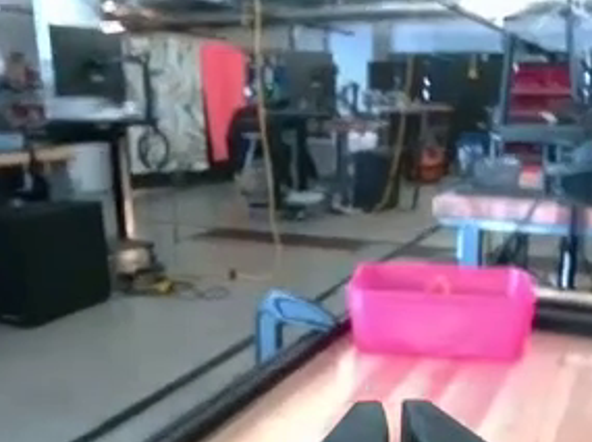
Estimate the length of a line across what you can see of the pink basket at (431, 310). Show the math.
True size ~ 17.7 cm
Edge pixels: (350, 304), (533, 316)
Apparent size = sqrt((533 - 350)**2 + (316 - 304)**2) = 183 px
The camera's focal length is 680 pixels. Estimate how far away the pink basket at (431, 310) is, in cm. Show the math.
Distance = focal length * true size / apparent size = 680 * 17.7 / 183 = 65.8 cm
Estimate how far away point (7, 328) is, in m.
3.37
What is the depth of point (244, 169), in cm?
513.8
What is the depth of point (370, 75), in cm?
488.9
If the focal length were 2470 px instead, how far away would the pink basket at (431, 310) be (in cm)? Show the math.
Distance = focal length * true size / apparent size = 2470 * 17.7 / 183 = 238.9 cm
